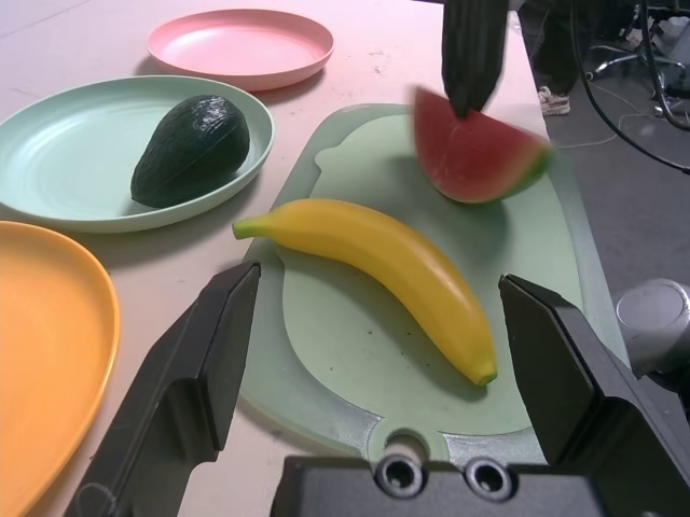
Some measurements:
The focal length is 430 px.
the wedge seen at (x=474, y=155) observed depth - 274 mm
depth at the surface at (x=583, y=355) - 85 mm
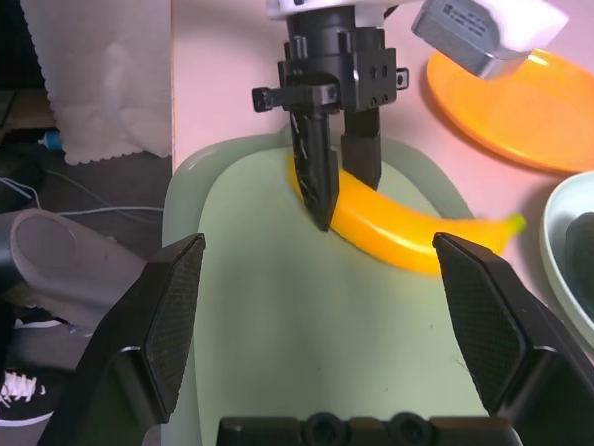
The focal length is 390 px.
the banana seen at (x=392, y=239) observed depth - 244 mm
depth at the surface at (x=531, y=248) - 291 mm
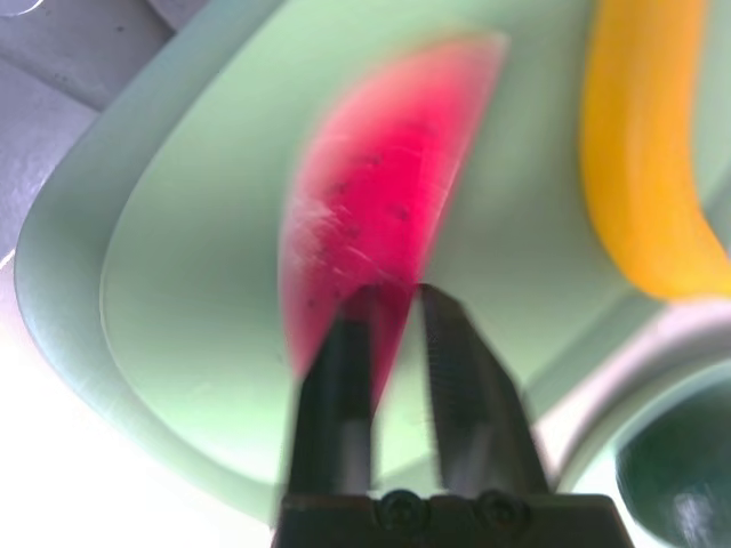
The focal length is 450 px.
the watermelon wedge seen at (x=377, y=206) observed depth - 141 mm
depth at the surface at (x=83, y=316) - 174 mm
